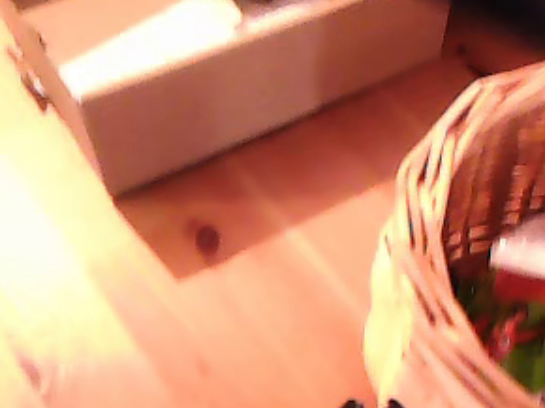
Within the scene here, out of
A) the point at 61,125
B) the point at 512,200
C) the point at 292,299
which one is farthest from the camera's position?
the point at 61,125

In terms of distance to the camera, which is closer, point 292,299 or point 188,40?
point 292,299

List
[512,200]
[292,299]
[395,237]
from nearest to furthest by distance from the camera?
[395,237] < [512,200] < [292,299]

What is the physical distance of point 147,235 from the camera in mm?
420

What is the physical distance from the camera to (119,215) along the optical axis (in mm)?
429

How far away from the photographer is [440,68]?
1.566 feet

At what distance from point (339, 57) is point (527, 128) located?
0.15 meters

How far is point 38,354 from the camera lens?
0.39 meters

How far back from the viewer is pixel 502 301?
11.77 inches

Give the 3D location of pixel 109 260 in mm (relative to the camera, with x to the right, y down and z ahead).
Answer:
(-77, 27, 413)

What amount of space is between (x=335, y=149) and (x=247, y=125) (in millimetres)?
48

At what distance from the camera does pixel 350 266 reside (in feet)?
1.32

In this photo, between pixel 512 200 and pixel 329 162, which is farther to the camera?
pixel 329 162

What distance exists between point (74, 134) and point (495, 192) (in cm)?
21.9

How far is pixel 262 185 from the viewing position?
1.428ft

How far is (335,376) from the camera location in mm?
369

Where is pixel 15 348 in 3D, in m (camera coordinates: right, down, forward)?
(-0.113, 0.064, 0.388)

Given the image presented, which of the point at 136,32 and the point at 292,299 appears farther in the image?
the point at 136,32

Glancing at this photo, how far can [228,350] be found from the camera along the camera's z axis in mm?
380

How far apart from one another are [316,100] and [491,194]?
14.5 cm

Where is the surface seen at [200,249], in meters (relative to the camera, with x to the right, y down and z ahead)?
(-0.035, 0.022, 0.414)

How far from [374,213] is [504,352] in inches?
5.29

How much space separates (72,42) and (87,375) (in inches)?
8.17
